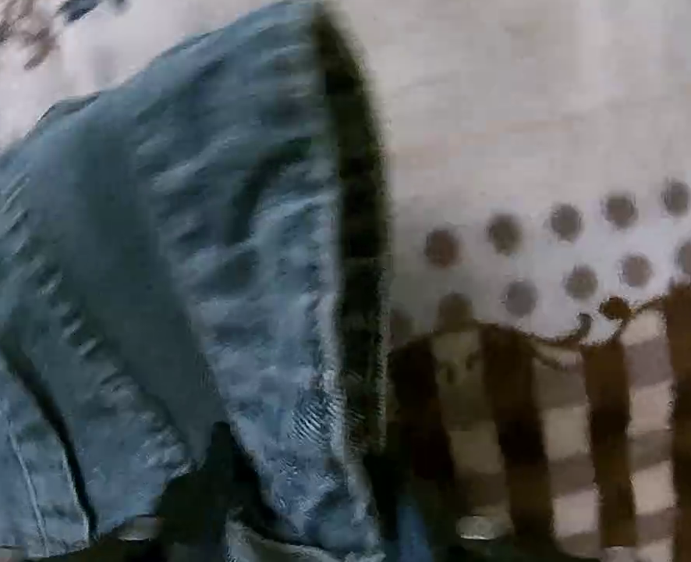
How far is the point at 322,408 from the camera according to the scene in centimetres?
9.2

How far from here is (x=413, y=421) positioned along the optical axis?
0.141 m

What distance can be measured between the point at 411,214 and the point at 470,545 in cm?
9.3

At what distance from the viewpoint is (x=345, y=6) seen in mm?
139

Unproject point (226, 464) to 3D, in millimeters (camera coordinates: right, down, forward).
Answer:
(-26, 40, 97)

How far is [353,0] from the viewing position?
0.139m

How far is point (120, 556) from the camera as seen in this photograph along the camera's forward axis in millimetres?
62

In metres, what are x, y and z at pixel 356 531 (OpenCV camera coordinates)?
(0.003, 0.054, 0.092)

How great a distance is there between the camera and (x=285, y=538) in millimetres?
99

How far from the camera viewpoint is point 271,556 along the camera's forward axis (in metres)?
0.097

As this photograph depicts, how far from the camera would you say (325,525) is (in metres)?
0.095
